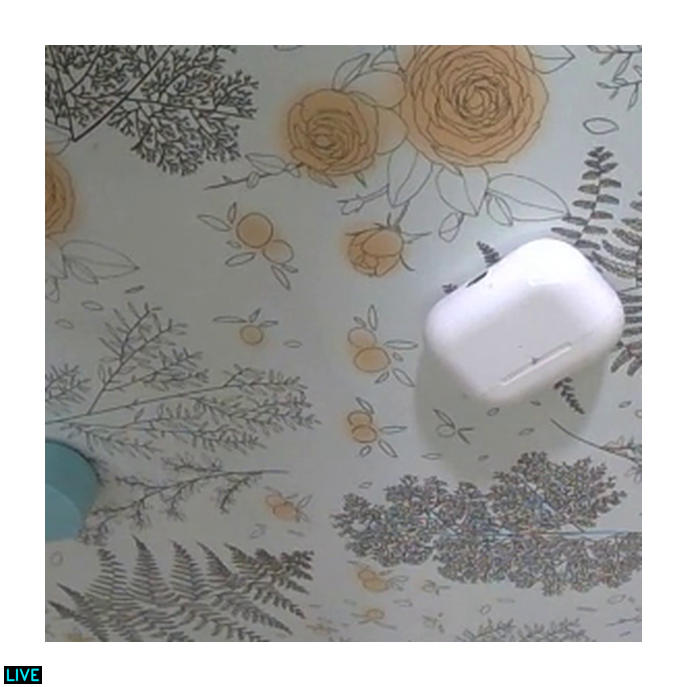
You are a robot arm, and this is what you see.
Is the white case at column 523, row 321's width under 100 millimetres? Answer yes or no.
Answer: yes
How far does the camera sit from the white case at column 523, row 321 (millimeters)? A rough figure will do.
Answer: 244 millimetres
